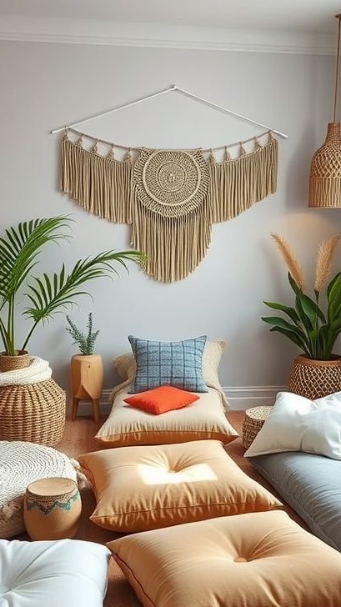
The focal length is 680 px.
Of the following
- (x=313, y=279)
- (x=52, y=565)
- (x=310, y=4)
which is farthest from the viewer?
(x=313, y=279)

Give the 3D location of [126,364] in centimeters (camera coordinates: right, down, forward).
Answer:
(-27, 37, 410)

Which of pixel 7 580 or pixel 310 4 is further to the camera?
pixel 310 4

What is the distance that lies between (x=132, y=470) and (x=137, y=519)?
25 cm

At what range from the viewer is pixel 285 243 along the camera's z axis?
13.4 feet

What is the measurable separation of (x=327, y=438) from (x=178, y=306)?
1.68 metres

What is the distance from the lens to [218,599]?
175cm

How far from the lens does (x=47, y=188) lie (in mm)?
4181

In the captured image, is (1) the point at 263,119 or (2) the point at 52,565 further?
(1) the point at 263,119

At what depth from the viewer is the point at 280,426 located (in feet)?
9.93

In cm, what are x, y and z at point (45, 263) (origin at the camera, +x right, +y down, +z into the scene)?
(-77, -24, 421)

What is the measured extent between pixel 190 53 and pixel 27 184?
1265 millimetres

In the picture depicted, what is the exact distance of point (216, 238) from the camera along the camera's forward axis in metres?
4.31

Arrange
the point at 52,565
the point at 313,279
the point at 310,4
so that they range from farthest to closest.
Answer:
1. the point at 313,279
2. the point at 310,4
3. the point at 52,565

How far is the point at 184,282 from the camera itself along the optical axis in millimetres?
4325

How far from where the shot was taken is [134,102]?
4174mm

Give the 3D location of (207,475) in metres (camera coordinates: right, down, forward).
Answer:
(0.14, 0.67, 2.60)

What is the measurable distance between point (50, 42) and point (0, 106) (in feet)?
1.56

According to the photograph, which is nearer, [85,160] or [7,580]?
[7,580]

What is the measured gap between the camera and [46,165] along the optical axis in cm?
417

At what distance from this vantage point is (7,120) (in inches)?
162

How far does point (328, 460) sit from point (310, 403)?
1.25 feet

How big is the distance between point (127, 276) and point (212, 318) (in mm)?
607
